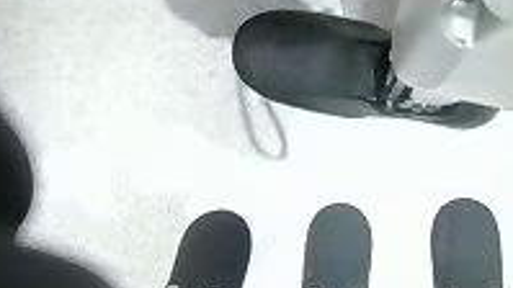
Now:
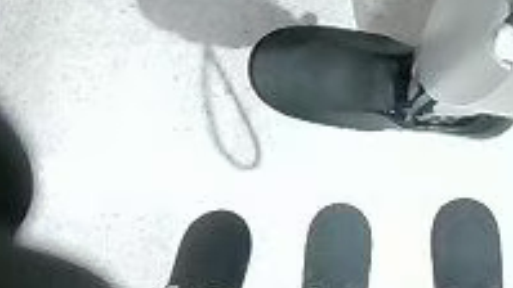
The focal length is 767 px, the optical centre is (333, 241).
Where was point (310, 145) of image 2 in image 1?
[293, 130]
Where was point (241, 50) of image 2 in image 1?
[224, 32]
